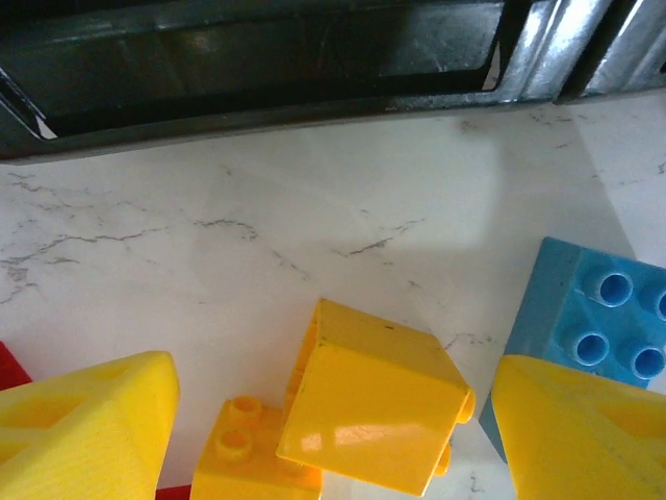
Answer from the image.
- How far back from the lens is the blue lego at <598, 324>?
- 10.4 centimeters.
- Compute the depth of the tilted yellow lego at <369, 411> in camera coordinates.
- 9.5 centimeters.
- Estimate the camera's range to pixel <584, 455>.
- 6.2 centimeters.
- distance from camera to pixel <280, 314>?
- 12.3 centimeters.
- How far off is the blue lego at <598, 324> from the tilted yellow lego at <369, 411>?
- 6.4 centimeters.
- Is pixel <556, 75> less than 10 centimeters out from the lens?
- Yes.
